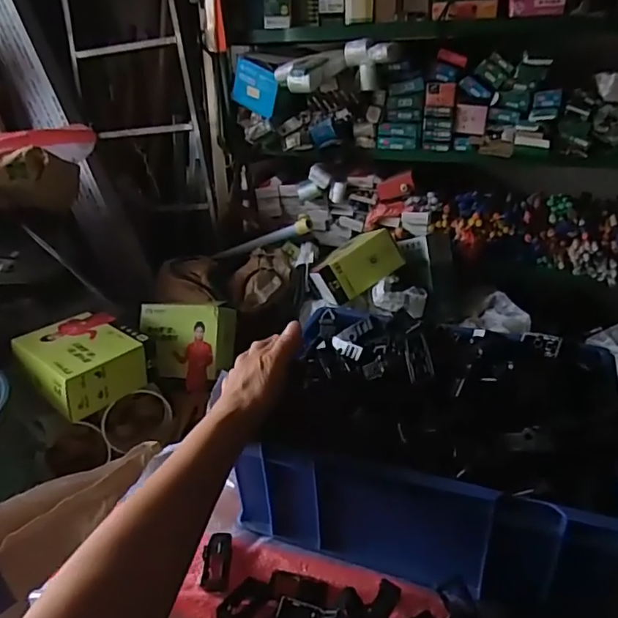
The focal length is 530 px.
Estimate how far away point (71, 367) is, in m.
1.244
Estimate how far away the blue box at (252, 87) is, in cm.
171.9
